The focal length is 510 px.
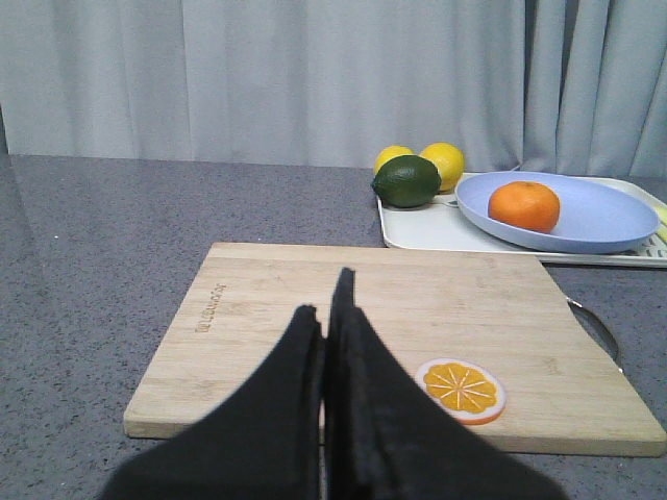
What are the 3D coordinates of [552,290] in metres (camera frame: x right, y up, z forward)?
(0.198, -0.057, 0.467)

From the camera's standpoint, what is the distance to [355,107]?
0.804m

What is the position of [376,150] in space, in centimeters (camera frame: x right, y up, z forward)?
(6.9, 12.5, 83.4)

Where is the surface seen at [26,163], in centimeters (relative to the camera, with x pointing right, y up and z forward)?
(-48.0, 10.0, 80.4)

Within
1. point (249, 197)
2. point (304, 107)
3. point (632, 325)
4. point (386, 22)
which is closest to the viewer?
point (632, 325)

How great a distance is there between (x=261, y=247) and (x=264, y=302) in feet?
0.343

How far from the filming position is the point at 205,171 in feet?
2.608

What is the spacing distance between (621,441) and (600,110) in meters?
0.628

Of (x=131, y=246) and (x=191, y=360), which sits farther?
(x=131, y=246)

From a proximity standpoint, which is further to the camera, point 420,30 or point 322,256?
point 420,30

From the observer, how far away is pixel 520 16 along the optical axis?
2.370ft

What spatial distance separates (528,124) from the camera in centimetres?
80.5

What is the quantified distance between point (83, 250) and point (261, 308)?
0.241m

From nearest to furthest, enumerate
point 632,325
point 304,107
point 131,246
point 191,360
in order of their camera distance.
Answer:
point 191,360, point 632,325, point 131,246, point 304,107

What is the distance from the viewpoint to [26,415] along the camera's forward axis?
0.330 meters

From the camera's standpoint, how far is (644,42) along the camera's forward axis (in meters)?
0.750

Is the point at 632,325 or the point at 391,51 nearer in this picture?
the point at 632,325

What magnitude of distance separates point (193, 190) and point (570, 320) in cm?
50.9

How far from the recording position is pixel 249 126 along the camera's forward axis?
815 mm

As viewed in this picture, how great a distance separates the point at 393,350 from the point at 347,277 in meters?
0.259

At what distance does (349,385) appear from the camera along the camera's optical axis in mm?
89

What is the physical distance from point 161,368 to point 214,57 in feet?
1.789

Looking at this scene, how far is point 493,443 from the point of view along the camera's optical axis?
31.4cm
